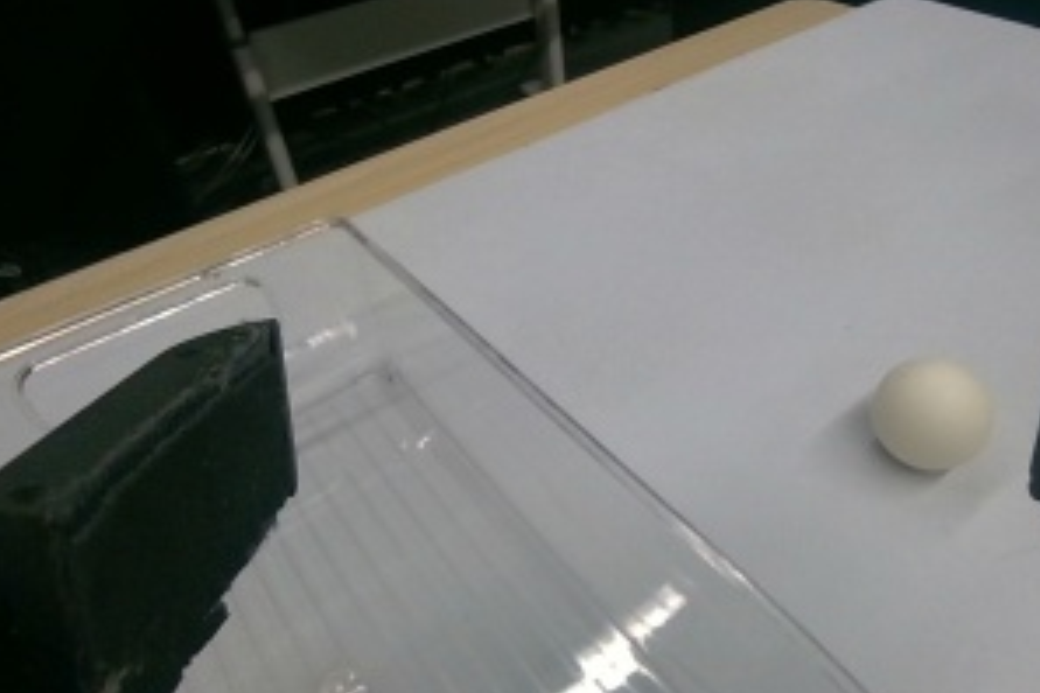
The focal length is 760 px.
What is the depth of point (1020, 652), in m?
0.23
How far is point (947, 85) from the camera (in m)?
0.53
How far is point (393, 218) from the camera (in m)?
0.44
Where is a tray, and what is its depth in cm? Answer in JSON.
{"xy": [432, 509], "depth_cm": 28.2}
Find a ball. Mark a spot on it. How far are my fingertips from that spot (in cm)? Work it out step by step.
Where the fingertips would meet: at (660, 348), depth ≈ 11.4 cm
Ball: at (929, 414), depth ≈ 25.9 cm
Forward = object depth - fingertip depth = 25.9 - 11.4 = 14.5 cm
Right of the fingertips ≈ 10.5 cm
Down from the fingertips ≈ 3.2 cm
Total distance = sqrt(forward^2 + right^2 + down^2) = sqrt(14.5^2 + 10.5^2 + 3.2^2) = 18.2 cm
